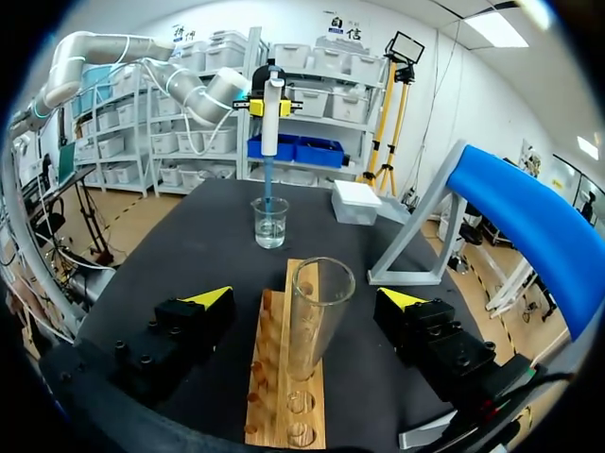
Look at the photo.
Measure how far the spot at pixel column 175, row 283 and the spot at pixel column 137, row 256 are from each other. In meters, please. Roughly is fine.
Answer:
approx. 0.13 m
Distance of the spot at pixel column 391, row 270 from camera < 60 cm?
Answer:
yes
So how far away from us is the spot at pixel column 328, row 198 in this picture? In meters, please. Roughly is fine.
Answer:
approx. 0.60 m
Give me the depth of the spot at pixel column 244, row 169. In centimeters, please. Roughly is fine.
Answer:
approx. 178 cm
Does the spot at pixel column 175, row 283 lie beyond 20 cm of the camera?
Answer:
yes
